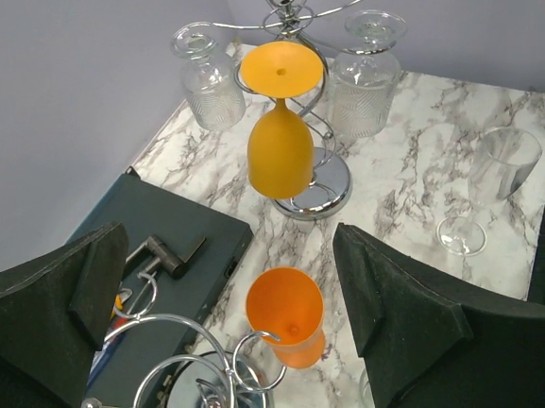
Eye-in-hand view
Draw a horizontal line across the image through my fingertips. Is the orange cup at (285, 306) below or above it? Below.
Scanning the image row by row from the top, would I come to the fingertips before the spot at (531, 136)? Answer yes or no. No.
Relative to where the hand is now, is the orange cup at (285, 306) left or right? Right.
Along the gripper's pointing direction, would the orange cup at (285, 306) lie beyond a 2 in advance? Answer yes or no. Yes.
